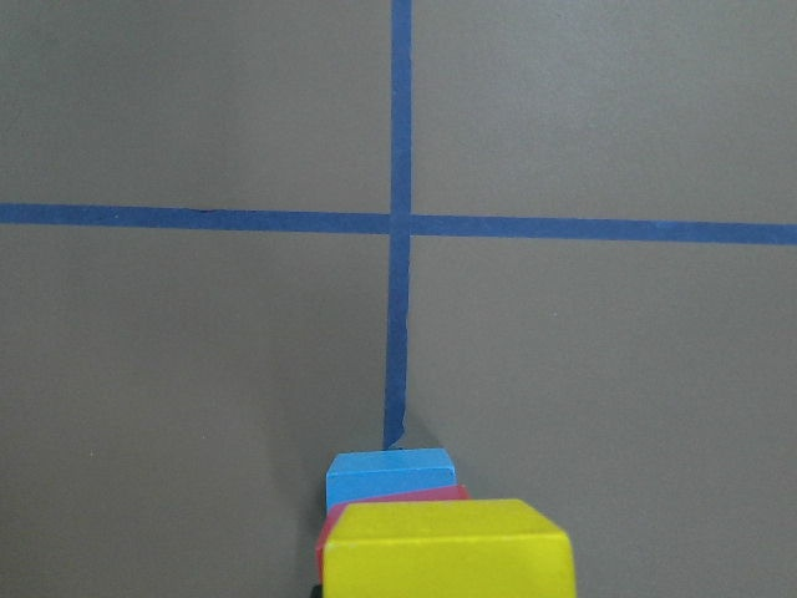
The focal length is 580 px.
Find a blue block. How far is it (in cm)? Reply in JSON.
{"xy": [387, 476], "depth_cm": 22.0}
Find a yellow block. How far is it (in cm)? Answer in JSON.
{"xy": [448, 548], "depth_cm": 13.8}
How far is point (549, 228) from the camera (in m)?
0.278
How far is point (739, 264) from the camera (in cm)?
27.7
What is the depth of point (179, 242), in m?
0.278
